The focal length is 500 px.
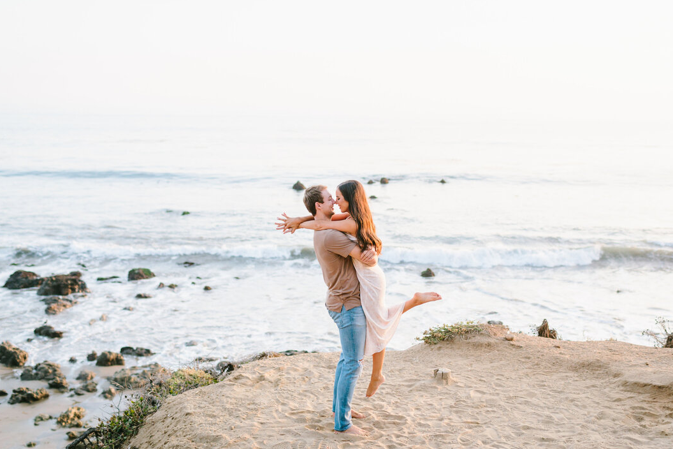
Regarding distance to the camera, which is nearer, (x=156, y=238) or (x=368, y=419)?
(x=368, y=419)

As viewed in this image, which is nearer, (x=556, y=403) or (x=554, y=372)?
(x=556, y=403)

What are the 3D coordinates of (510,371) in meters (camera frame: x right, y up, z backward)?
(2.29, -1.93, -6.55)

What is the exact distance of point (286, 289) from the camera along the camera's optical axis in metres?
13.0

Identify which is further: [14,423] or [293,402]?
[14,423]

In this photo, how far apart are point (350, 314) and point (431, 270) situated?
10.4m

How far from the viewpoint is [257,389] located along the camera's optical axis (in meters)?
6.01

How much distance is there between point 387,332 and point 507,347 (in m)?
3.78

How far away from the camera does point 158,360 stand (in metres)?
8.86

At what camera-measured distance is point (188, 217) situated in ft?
72.0

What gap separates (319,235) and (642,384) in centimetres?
427

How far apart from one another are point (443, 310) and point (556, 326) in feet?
7.58

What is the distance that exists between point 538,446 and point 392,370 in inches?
107

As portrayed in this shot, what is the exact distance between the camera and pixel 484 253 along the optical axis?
625 inches

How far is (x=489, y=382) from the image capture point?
6.16 meters

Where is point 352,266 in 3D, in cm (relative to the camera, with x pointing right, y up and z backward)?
(14, -36, -422)

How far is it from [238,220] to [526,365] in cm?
1629

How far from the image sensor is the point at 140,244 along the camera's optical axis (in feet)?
56.9

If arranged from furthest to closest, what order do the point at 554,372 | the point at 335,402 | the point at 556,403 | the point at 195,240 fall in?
1. the point at 195,240
2. the point at 554,372
3. the point at 556,403
4. the point at 335,402

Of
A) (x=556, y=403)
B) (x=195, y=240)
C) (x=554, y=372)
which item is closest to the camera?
(x=556, y=403)

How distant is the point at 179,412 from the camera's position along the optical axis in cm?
538

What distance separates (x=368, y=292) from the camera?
4.16 m

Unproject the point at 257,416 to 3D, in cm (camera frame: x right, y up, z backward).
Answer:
(-81, -197, -518)
